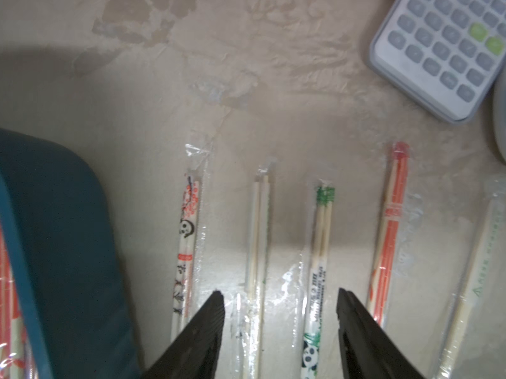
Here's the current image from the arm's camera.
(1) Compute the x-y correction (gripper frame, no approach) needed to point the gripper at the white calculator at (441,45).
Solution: 10.2 cm to the right / 10.4 cm up.
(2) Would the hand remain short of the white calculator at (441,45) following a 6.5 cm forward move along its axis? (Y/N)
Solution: Y.
